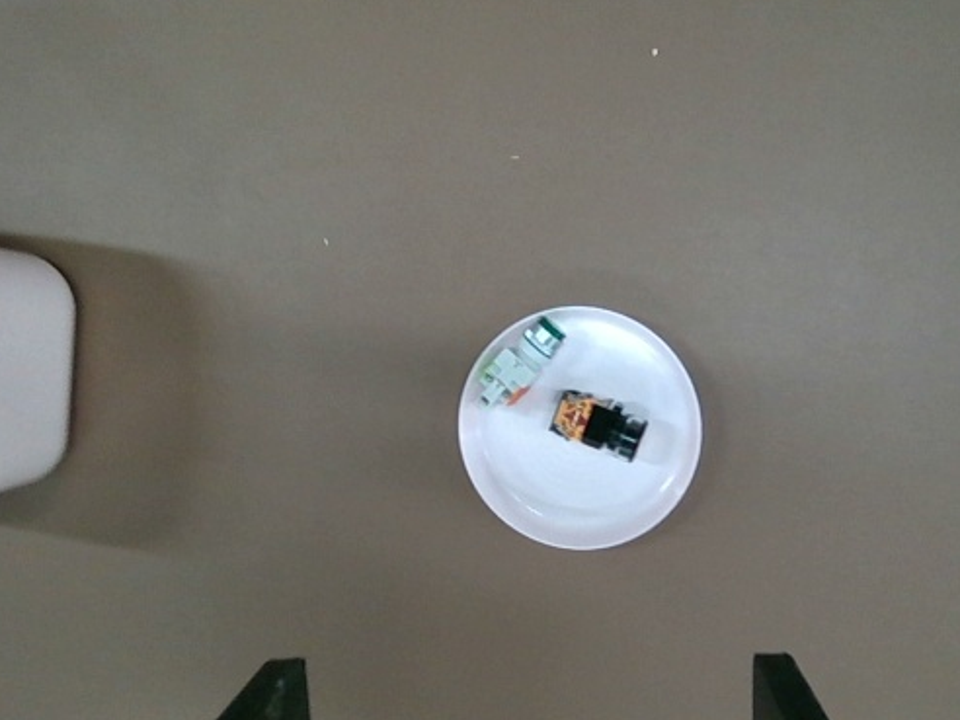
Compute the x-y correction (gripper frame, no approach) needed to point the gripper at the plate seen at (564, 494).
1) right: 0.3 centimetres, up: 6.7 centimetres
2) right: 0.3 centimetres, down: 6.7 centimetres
2)
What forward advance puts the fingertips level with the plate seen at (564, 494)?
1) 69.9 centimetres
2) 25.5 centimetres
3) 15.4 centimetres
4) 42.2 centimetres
4)
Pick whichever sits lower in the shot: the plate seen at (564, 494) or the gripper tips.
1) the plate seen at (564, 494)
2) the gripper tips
2)
